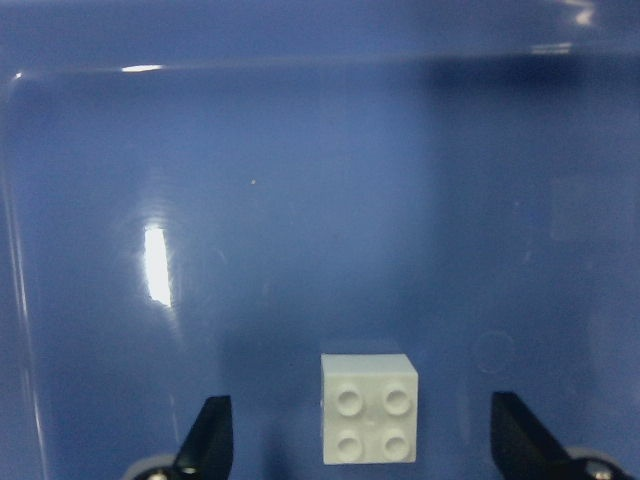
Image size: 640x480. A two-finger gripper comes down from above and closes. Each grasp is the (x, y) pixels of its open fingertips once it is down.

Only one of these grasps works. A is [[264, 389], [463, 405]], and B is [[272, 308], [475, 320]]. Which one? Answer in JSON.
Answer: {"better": "A", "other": "misses"}

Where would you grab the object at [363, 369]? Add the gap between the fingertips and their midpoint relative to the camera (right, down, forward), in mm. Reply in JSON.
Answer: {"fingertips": [[292, 400], [436, 398]], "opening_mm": 53, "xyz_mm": [16, 58, 171]}

